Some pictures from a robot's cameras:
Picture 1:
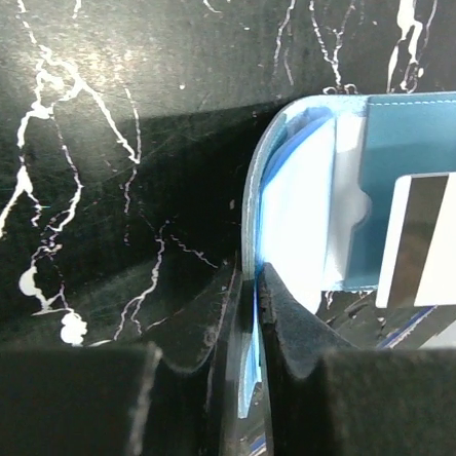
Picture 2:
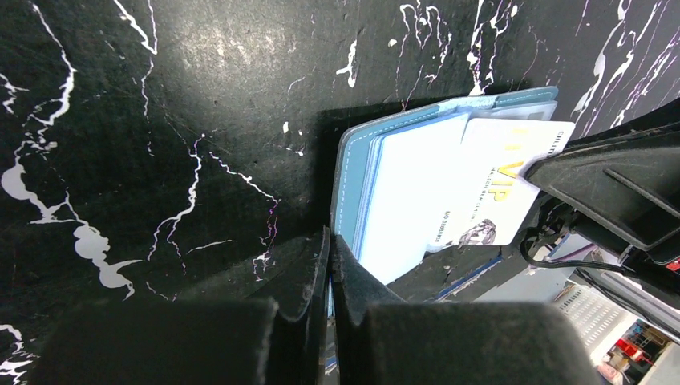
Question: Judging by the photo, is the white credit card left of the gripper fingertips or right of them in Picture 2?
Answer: right

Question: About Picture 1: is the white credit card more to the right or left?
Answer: right

